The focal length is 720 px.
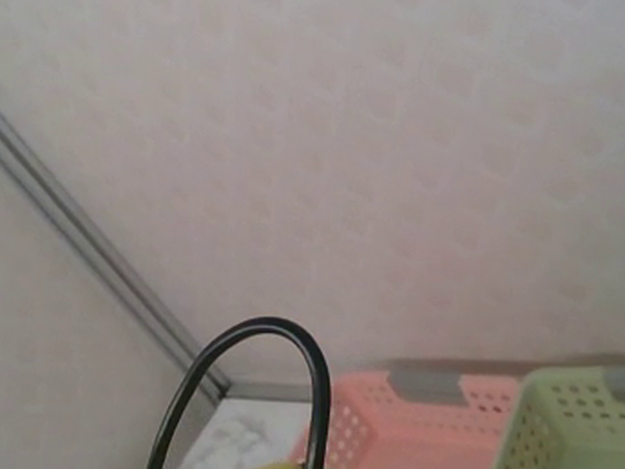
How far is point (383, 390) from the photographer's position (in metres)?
0.69

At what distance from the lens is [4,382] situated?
810 mm

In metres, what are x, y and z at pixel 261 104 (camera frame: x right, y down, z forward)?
(-0.042, -0.107, 0.584)

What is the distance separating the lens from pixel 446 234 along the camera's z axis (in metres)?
0.60

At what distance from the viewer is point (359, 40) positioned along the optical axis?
0.49 metres

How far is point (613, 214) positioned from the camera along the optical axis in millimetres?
504

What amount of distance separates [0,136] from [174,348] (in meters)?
0.35

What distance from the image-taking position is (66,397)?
2.838 ft

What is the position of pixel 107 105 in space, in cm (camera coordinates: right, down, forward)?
(-19.8, -12.5, 68.9)

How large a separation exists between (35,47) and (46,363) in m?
0.38

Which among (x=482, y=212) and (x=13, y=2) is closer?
(x=482, y=212)

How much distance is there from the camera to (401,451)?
705mm

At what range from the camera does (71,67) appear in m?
0.67

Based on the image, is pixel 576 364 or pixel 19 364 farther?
pixel 19 364

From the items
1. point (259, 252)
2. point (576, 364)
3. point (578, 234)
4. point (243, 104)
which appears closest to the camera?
point (578, 234)

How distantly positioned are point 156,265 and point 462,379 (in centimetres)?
42.1

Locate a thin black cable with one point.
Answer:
(259, 330)

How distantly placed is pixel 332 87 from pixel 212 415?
0.59 m
